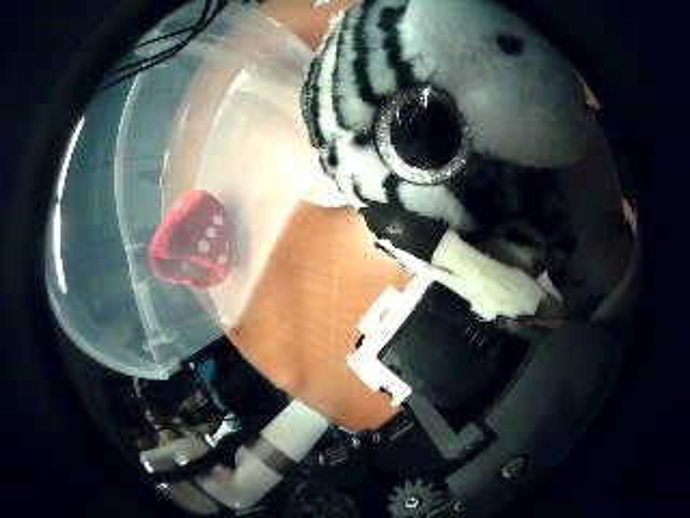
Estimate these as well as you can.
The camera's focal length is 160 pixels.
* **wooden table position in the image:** (302, 303)
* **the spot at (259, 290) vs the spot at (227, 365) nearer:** spot at (259, 290)
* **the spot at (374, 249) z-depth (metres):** 0.098
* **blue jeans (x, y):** Not in view
